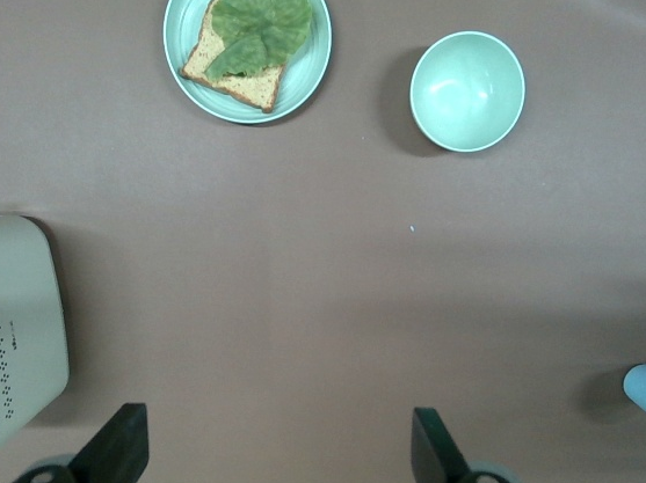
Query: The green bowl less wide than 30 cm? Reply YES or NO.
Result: YES
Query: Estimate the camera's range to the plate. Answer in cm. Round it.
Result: 53 cm
